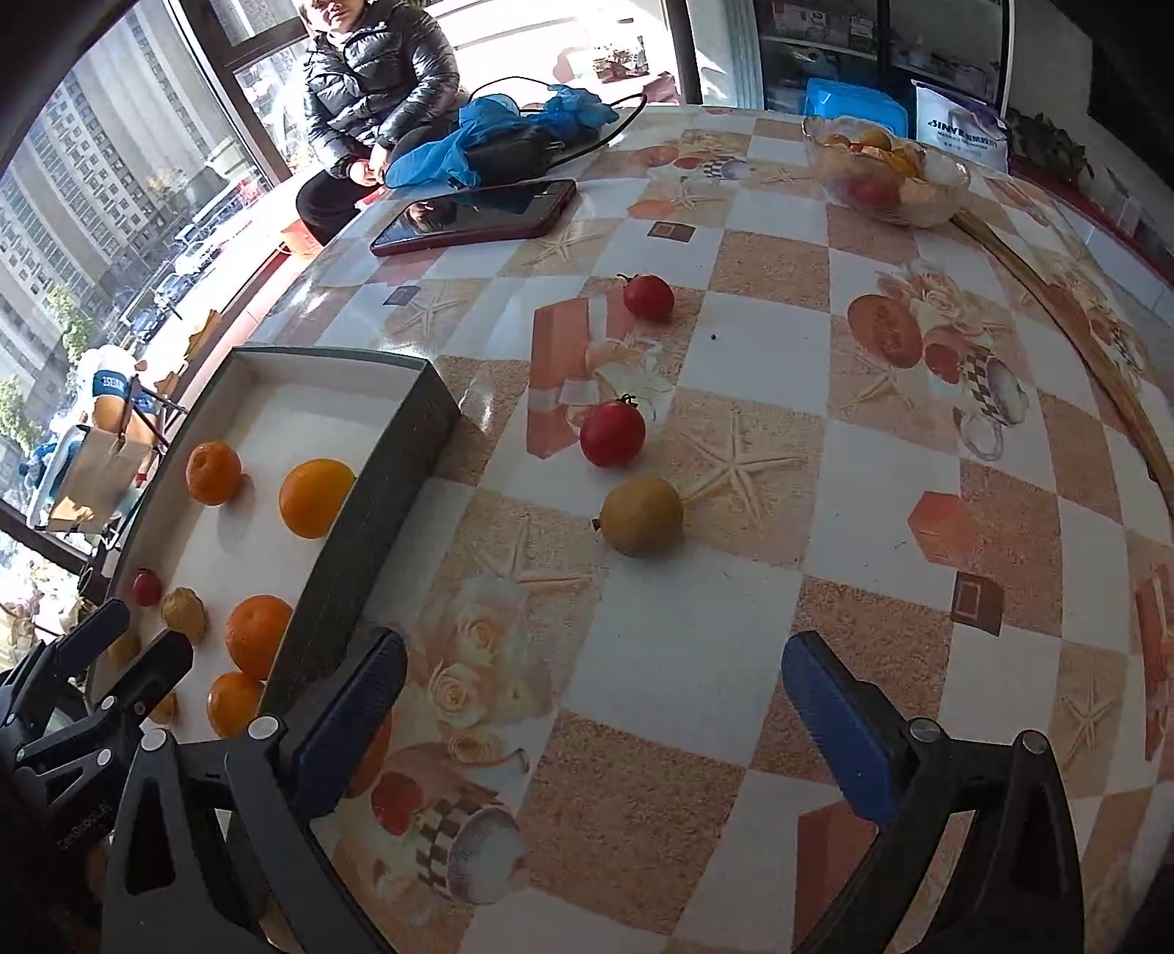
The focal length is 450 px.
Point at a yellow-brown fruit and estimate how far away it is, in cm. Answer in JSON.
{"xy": [643, 516], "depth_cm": 13.5}
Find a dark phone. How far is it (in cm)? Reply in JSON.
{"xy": [478, 217], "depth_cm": 26.9}
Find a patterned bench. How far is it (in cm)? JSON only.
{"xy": [844, 470], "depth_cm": 14.9}
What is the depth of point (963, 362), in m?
0.16
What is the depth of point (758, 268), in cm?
20.4
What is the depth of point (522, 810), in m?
0.12
